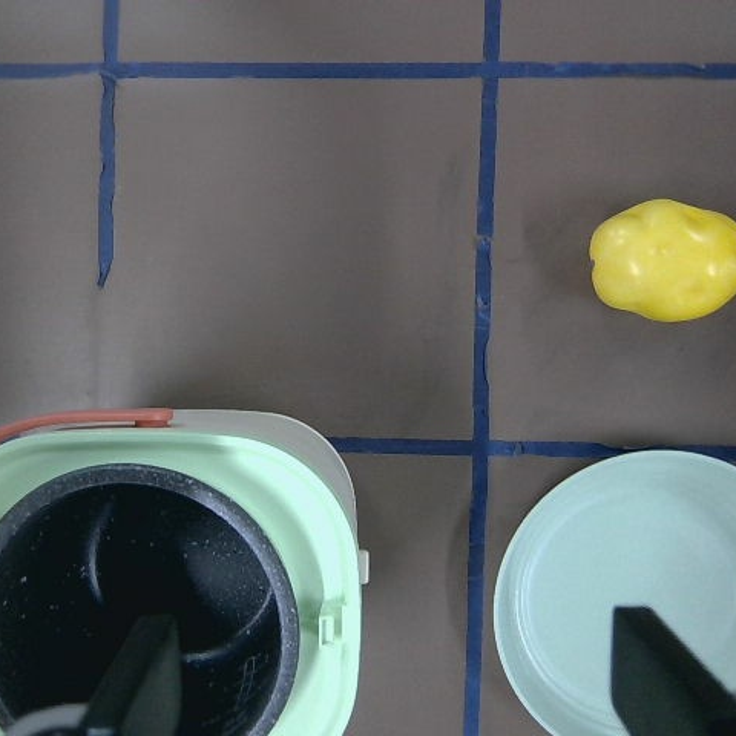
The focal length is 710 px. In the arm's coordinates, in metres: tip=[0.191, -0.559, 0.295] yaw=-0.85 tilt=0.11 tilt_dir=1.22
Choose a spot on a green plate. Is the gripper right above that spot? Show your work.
Green plate: at (673, 532)
Going straight down, the gripper lands at: (383, 459)
Gap right in the image ≈ 0.182 m
Gap up in the image ≈ -0.047 m
Image right, in the arm's axes = (cos(yaw), sin(yaw)) = (cos(-0.85), sin(-0.85)) = (0.660, -0.751)
Image up, in the arm's axes = (-sin(yaw), cos(yaw)) = (0.751, 0.660)
Move = gap right × image right + gap up × image up = 0.182 × (0.660, -0.751) + (-0.047) × (0.751, 0.660) = (0.085, -0.168) m
Goal = tip + move = (0.191, -0.559) + (0.085, -0.168) = (0.276, -0.727) m
Distance to move = √(0.085² + (-0.168)²) = 0.188 m
Lined up (within 0.02 m)? 0.188 ≥ 0.02, so no
